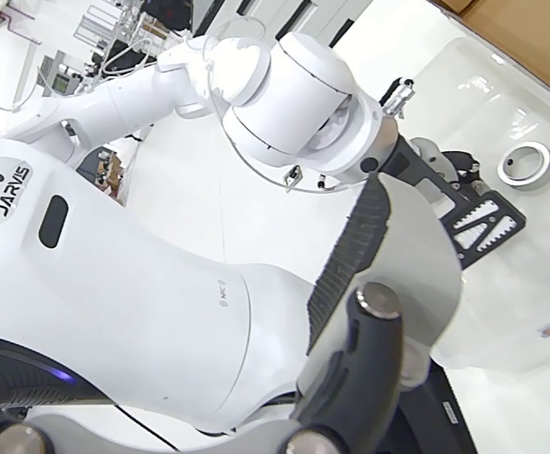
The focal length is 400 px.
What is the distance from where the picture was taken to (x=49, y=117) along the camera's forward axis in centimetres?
49.1

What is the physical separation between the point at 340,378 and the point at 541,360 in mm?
407

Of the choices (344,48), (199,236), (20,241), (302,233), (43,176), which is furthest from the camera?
(199,236)

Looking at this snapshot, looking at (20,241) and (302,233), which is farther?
(302,233)

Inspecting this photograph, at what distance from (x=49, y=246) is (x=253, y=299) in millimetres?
263

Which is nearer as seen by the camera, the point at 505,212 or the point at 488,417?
the point at 505,212

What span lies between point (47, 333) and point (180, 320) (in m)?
0.150

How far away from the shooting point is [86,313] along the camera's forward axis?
36.2 cm

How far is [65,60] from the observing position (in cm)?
425.9

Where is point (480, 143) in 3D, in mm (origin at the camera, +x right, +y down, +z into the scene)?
(237, -99, 523)

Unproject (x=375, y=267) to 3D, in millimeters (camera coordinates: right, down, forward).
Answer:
(19, 8, 88)

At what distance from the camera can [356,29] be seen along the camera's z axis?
32.83 inches

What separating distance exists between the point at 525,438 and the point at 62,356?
16.35 inches

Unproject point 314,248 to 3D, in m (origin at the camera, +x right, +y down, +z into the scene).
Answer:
(0.134, 0.088, 1.652)

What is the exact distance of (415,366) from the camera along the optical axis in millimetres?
86

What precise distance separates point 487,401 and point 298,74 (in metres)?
0.349

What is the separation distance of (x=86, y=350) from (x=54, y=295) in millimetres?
66

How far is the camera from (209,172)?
9.765 ft

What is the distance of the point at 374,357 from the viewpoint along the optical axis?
0.077 metres

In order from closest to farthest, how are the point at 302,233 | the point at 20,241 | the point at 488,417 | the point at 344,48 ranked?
the point at 20,241 → the point at 488,417 → the point at 344,48 → the point at 302,233

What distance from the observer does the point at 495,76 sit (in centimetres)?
53.5

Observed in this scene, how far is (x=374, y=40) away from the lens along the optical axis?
77.1 cm
